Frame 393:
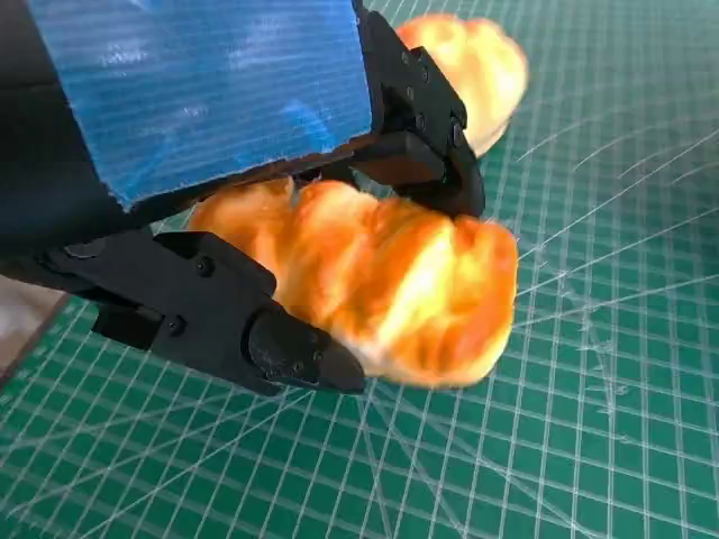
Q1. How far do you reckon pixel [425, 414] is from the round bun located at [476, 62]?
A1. Approx. 13.7 cm.

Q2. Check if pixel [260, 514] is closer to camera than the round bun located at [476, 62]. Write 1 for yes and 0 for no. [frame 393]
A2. 1

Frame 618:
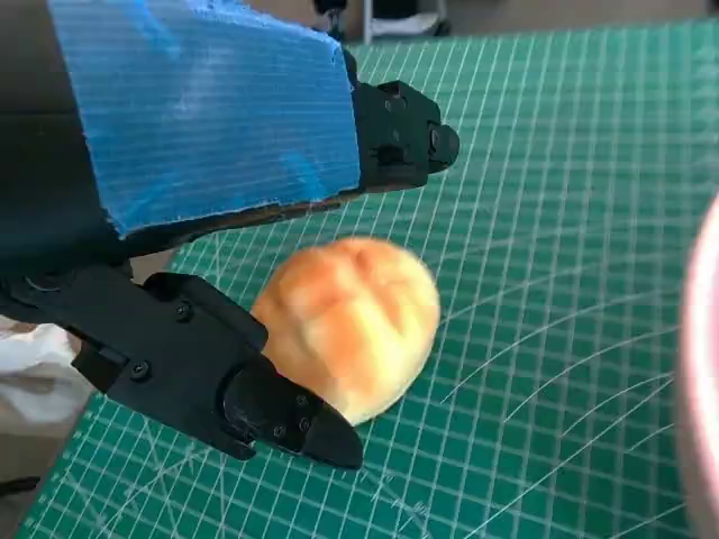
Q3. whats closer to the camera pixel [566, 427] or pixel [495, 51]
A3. Pixel [566, 427].

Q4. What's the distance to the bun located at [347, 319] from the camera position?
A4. Approx. 14.9 cm.

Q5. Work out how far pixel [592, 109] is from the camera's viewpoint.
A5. Approx. 22.8 cm.

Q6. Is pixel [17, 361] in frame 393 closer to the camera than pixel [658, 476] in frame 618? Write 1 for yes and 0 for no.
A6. 0

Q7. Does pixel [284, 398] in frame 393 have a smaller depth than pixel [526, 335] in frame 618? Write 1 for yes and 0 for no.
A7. 1

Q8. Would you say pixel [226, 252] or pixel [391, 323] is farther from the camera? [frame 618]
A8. Pixel [226, 252].

